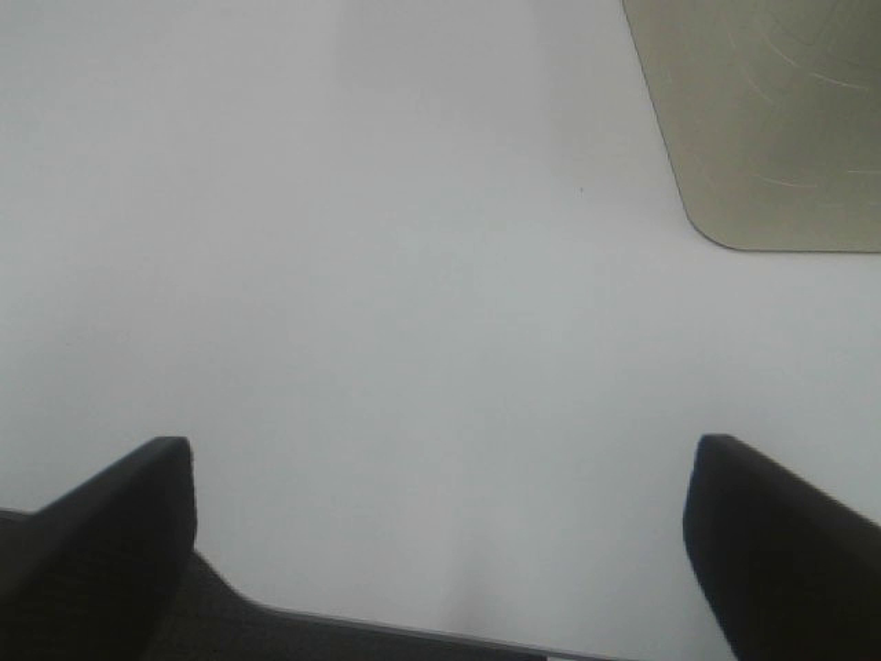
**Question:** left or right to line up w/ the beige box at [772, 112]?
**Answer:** Hmm, right.

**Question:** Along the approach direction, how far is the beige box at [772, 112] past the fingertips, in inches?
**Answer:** Looks like 9.6in.

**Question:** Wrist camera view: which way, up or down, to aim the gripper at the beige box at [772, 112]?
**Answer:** That's a move up.

